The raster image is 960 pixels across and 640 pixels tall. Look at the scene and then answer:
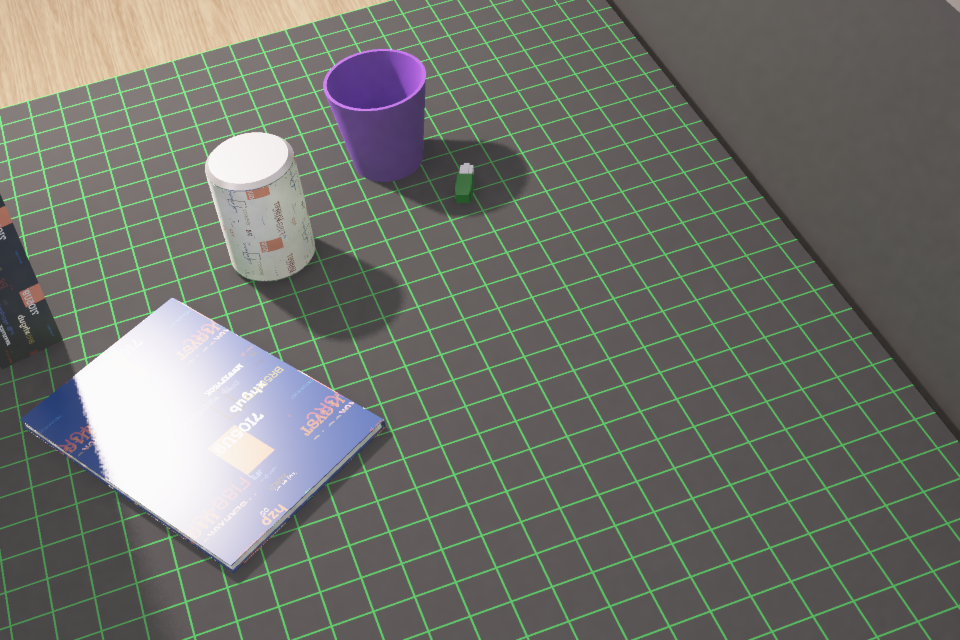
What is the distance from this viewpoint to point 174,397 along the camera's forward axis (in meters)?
1.142

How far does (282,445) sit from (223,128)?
16.77 inches

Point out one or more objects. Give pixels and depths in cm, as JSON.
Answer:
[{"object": "book", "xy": [204, 431], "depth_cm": 111.4}, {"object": "can", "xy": [261, 206], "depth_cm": 117.7}]

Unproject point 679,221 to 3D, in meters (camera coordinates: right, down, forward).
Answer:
(0.172, -0.085, 1.246)

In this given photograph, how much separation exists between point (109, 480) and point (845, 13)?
644mm

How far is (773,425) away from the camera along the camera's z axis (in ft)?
3.538

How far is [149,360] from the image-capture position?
46.20 inches

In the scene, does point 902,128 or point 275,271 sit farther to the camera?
point 275,271

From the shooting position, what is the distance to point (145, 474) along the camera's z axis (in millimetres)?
1089

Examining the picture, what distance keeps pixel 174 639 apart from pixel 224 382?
0.753ft

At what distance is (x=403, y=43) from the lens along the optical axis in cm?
147.4

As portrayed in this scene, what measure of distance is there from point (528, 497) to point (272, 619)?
20.2 centimetres

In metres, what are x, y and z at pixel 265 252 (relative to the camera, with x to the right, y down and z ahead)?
(-0.180, -0.057, 1.212)

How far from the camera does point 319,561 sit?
1.029 m

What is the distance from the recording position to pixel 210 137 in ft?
4.569

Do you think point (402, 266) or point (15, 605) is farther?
point (402, 266)

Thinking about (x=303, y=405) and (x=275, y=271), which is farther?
(x=275, y=271)

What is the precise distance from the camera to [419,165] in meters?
1.331
